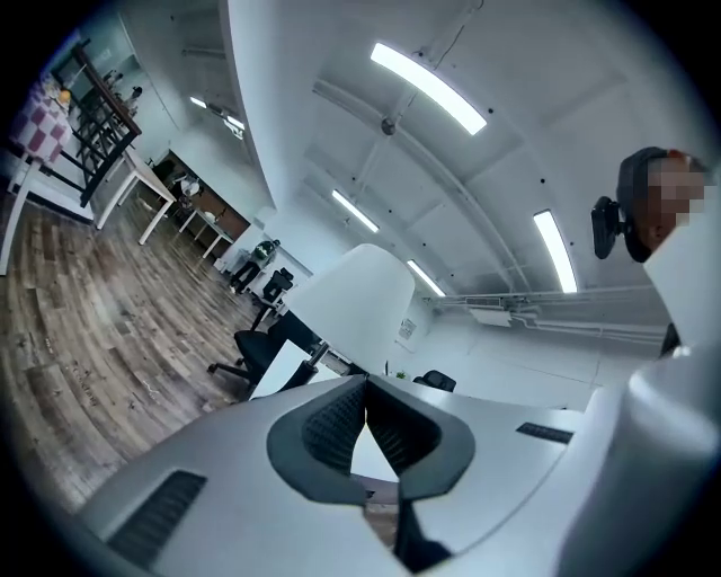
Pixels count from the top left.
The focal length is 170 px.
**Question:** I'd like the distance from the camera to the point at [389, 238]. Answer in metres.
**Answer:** about 3.71 meters

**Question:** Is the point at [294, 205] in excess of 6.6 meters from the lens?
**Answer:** no

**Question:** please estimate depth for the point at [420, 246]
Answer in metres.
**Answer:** about 3.59 meters

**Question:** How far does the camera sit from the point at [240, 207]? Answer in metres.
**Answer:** about 3.28 meters

